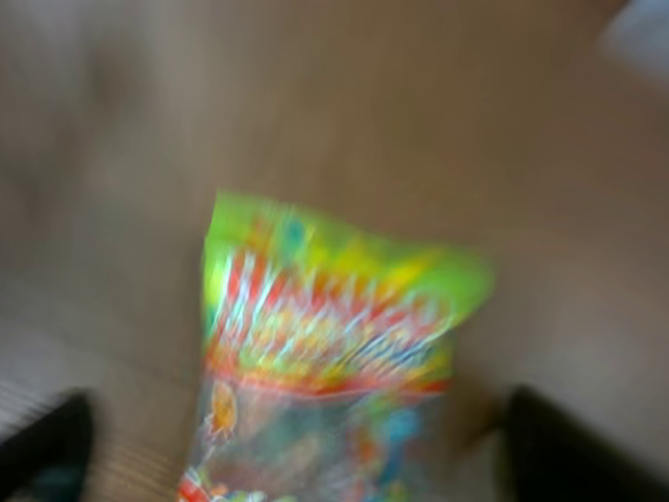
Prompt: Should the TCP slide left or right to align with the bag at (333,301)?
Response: Right

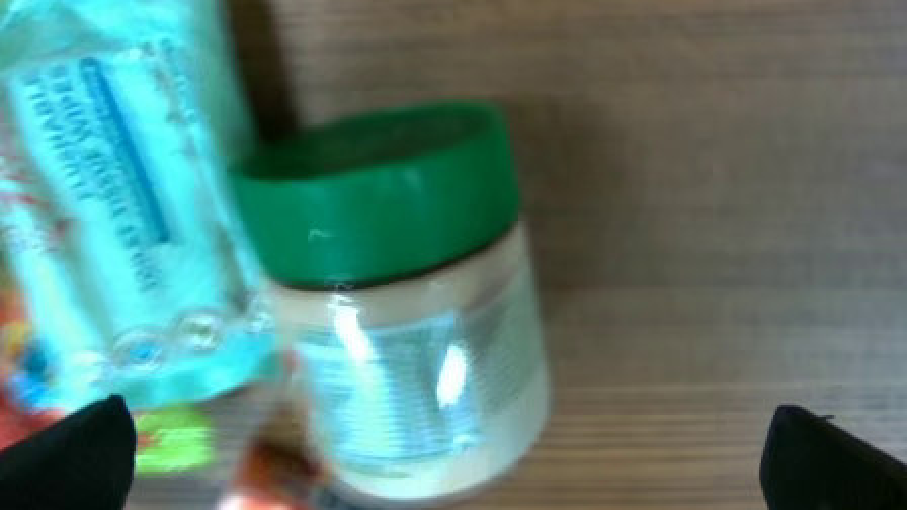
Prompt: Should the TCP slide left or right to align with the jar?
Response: Left

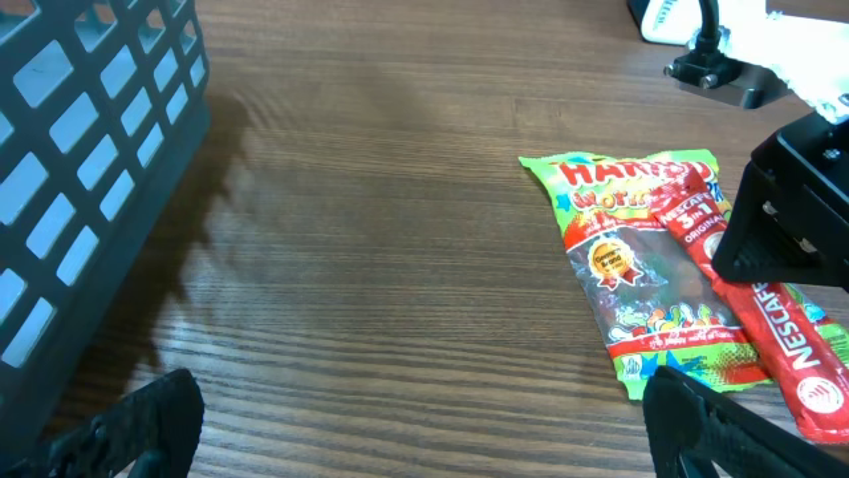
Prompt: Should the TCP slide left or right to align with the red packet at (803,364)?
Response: Right

